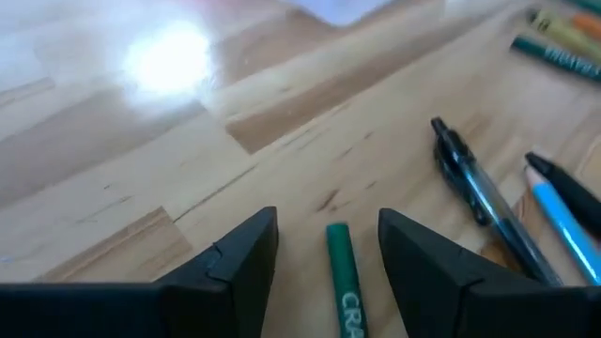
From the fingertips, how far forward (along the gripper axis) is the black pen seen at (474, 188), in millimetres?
~6 mm
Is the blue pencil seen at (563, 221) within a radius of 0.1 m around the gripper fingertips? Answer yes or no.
Yes
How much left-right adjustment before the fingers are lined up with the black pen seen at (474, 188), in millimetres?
Right: 53 mm
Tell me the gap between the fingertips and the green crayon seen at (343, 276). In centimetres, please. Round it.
~2 cm
